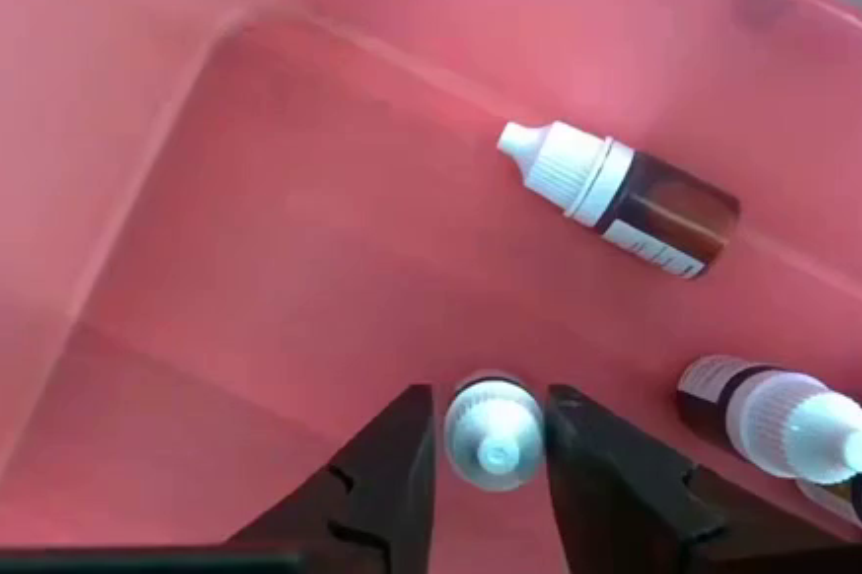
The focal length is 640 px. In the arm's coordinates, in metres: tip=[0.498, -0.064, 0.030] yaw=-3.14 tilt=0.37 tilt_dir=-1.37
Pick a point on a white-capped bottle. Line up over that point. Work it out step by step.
White-capped bottle: at (492, 415)
Where the gripper would land: (498, 409)
Offset right in the picture ≈ -0.002 m
Offset up in the picture ≈ 0.001 m
Picture right, in the arm's axes = (cos(yaw), sin(yaw)) = (cos(-3.14), sin(-3.14)) = (-1.000, -0.002)
Picture up, in the arm's axes = (-sin(yaw), cos(yaw)) = (0.002, -1.000)
Move = offset right × picture right + offset up × picture up = -0.002 × (-1.000, -0.002) + 0.001 × (0.002, -1.000) = (0.002, -0.001) m
Target = tip + move = (0.498, -0.064) + (0.002, -0.001) = (0.500, -0.065) m
Length of the move = √(0.002² + (-0.001)²) = 0.002 m
Lined up already (within 0.02 m)? 0.002 < 0.02, so yes
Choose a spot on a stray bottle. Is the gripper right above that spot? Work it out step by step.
Stray bottle: at (628, 196)
Where the gripper would land: (498, 409)
Offset right in the picture ≈ 0.025 m
Offset up in the picture ≈ 0.039 m
Picture right, in the arm's axes = (cos(yaw), sin(yaw)) = (cos(-3.14), sin(-3.14)) = (-1.000, -0.002)
Picture up, in the arm's axes = (-sin(yaw), cos(yaw)) = (0.002, -1.000)
Move = offset right × picture right + offset up × picture up = 0.025 × (-1.000, -0.002) + 0.039 × (0.002, -1.000) = (-0.025, -0.039) m
Target = tip + move = (0.498, -0.064) + (-0.025, -0.039) = (0.473, -0.103) m
Length of the move = √((-0.025)² + (-0.039)²) = 0.046 m
Lined up (within 0.02 m)? 0.046 ≥ 0.02, so no
